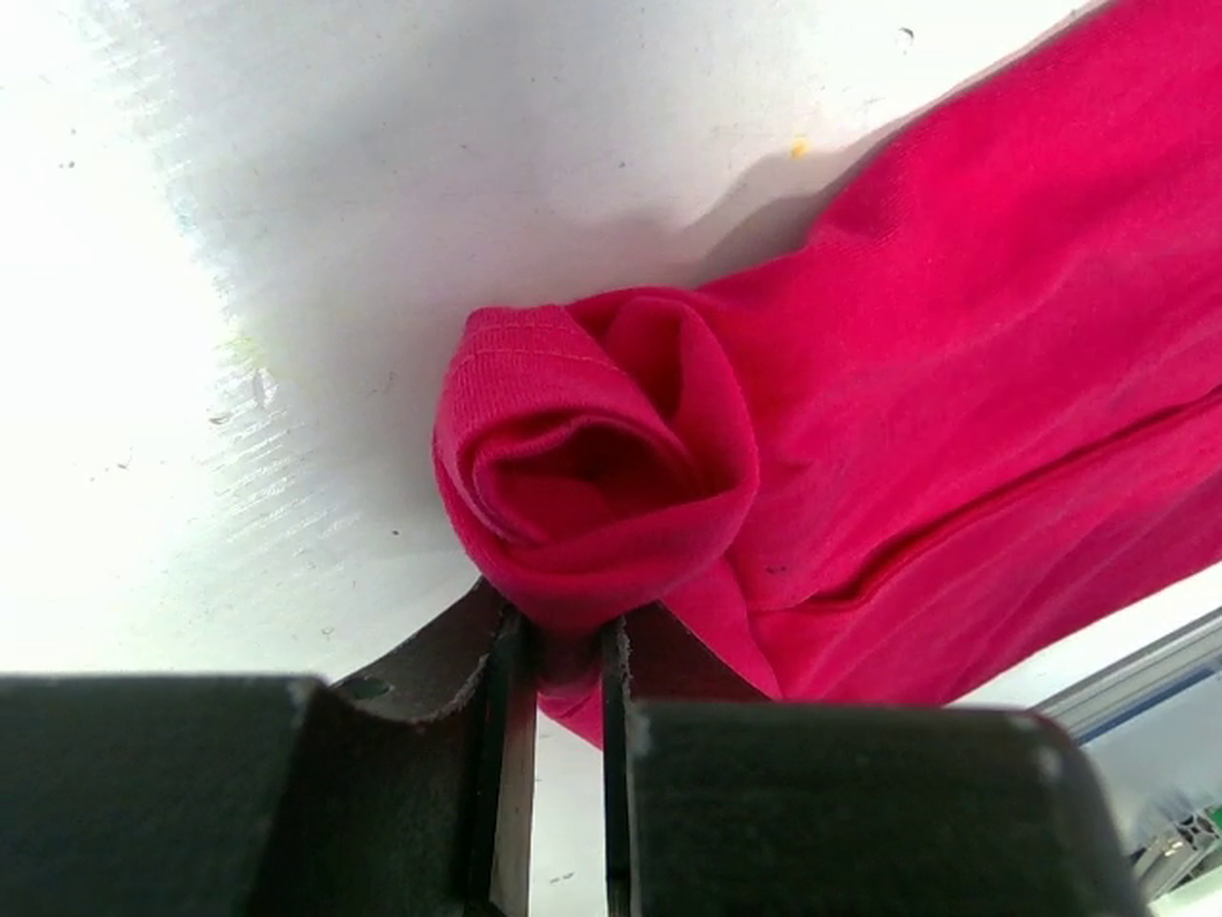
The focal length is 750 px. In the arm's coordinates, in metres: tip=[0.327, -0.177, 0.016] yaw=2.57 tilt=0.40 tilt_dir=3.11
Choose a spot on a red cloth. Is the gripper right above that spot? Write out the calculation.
Red cloth: at (898, 453)
Where the gripper would land: (567, 526)
Error right in the picture ≈ 0.071 m
Error up in the picture ≈ 0.008 m
Picture right, in the arm's axes = (cos(yaw), sin(yaw)) = (cos(2.57), sin(2.57)) = (-0.841, 0.541)
Picture up, in the arm's axes = (-sin(yaw), cos(yaw)) = (-0.541, -0.841)
Move = error right × picture right + error up × picture up = 0.071 × (-0.841, 0.541) + 0.008 × (-0.541, -0.841) = (-0.064, 0.032) m
New position = tip + move = (0.327, -0.177) + (-0.064, 0.032) = (0.263, -0.145) m
Length of the move = √((-0.064)² + 0.032²) = 0.072 m
Lined up (within 0.02 m)? 0.072 ≥ 0.02, so no
